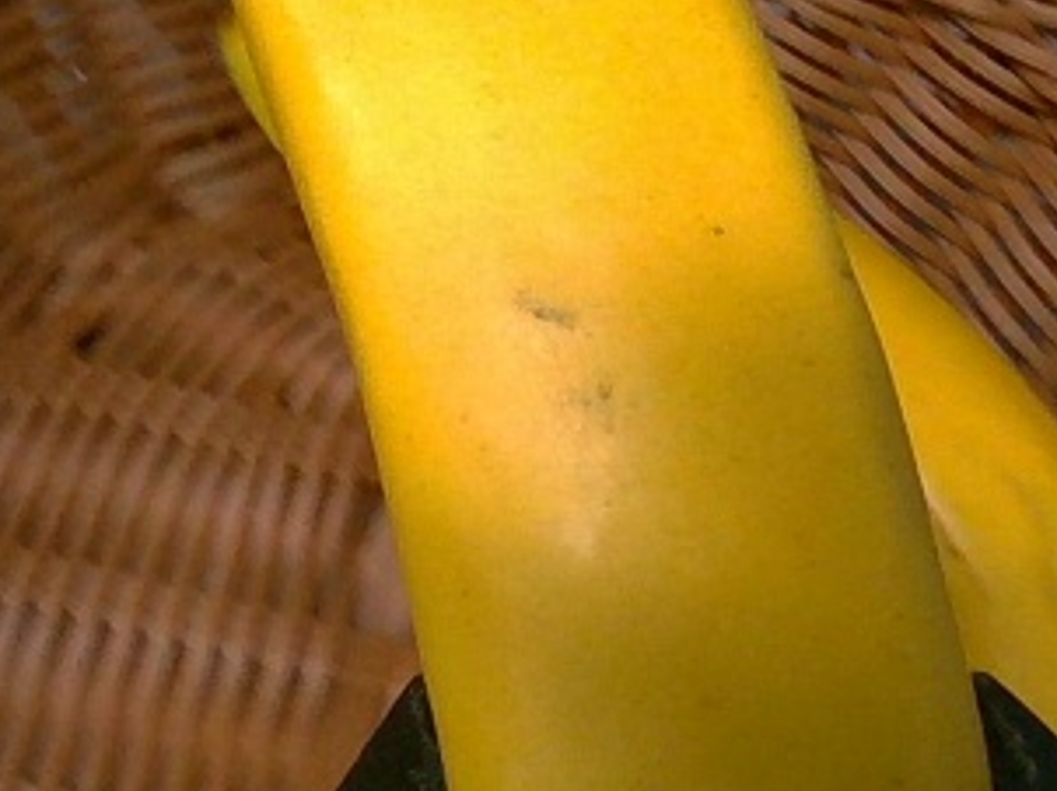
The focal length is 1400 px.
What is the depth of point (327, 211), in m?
0.086
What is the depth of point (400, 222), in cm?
8.3
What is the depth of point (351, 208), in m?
0.085
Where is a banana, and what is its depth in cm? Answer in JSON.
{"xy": [572, 344], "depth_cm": 7.8}
